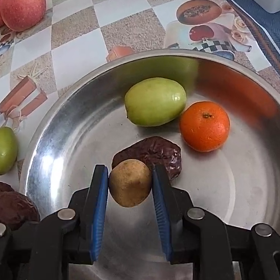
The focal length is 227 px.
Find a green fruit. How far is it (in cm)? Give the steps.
Pixel: (155, 102)
Edge pixels: (125, 108), (186, 95)
Size in pixels = sqrt((186 - 125)^2 + (108 - 95)^2) = 62 px
Physical size: about 4.9 cm
Distance = focal length * physical size / size in pixels = 227 * 4.9 / 62 = 17.9 cm
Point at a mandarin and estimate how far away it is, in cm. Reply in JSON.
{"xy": [204, 126], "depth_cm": 15.1}
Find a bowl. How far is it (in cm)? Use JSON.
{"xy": [276, 192], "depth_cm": 13.9}
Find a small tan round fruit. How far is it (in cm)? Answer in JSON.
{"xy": [130, 183], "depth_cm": 11.2}
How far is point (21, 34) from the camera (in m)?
0.31
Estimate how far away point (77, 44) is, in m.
0.25
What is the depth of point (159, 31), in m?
0.23
